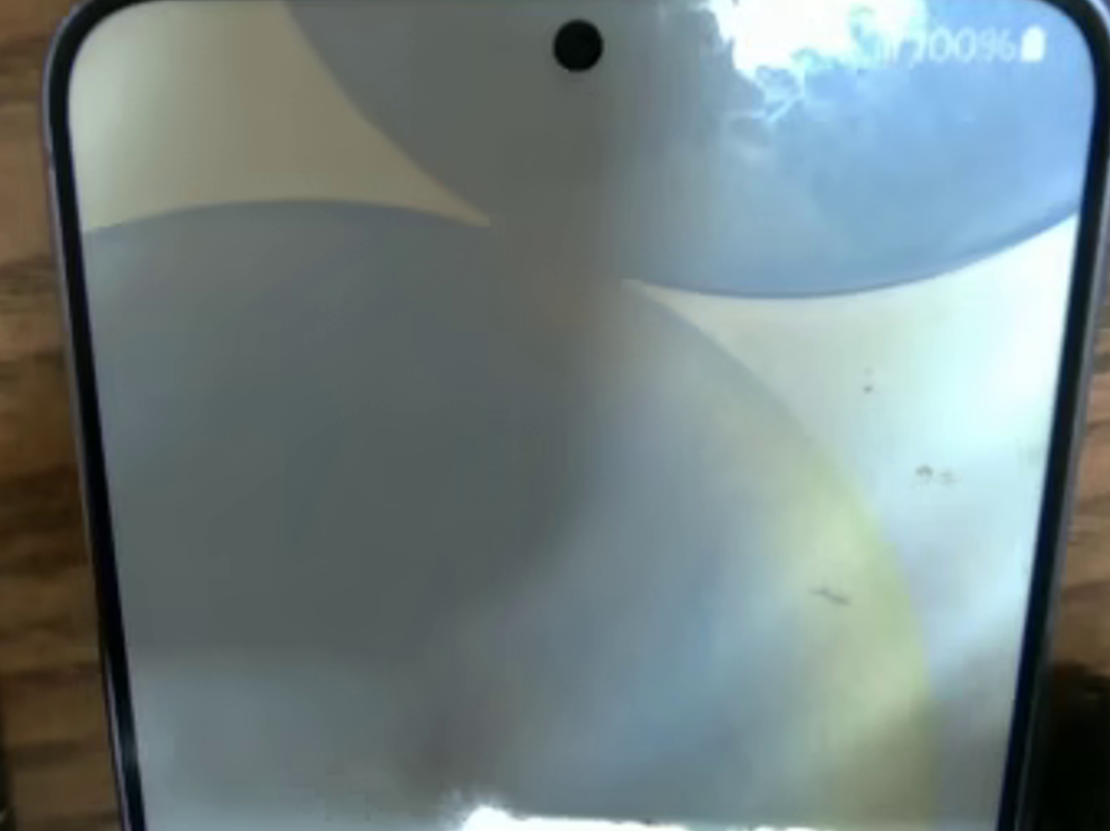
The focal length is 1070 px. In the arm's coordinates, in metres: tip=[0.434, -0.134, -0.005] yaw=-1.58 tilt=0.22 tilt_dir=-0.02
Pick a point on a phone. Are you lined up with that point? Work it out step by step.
Phone: pixel (579, 261)
Going straight down, the gripper lands at: (481, 776)
Offset right in the image ≈ 0.007 m
Offset up in the image ≈ 0.047 m
Image right, in the arm's axes = (cos(yaw), sin(yaw)) = (cos(-1.58), sin(-1.58)) = (-0.009, -1.000)
Image up, in the arm's axes = (-sin(yaw), cos(yaw)) = (1.000, -0.009)
Move = offset right × image right + offset up × image up = 0.007 × (-0.009, -1.000) + 0.047 × (1.000, -0.009) = (0.047, -0.007) m
Goal = tip + move = (0.434, -0.134) + (0.047, -0.007) = (0.481, -0.141) m
Distance to move = √(0.047² + (-0.007)²) = 0.048 m
Lined up (within 0.02 m)? 0.048 ≥ 0.02, so no
